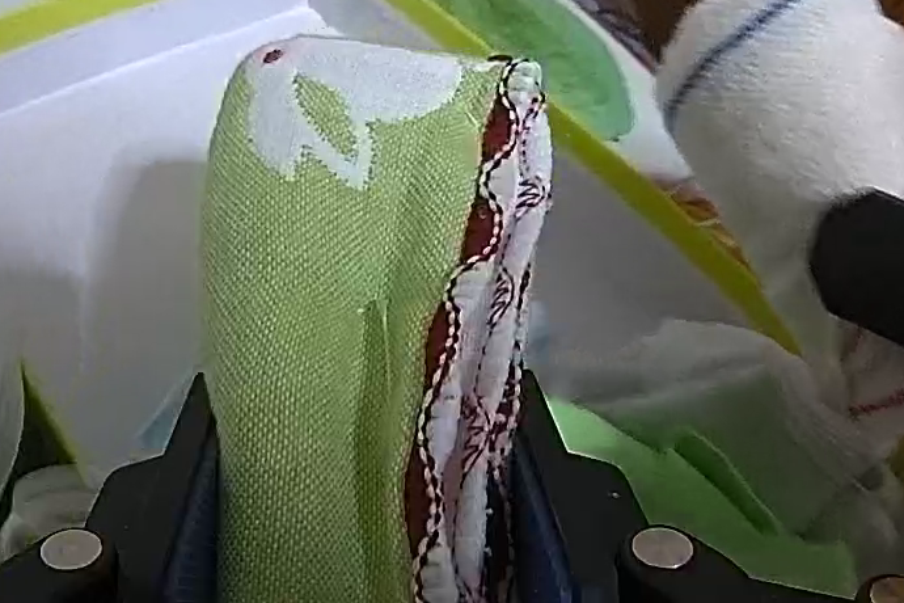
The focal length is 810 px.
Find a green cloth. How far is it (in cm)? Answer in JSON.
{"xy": [357, 173], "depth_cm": 11.7}
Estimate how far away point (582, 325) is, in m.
0.213
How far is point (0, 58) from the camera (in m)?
0.217
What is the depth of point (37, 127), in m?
0.228
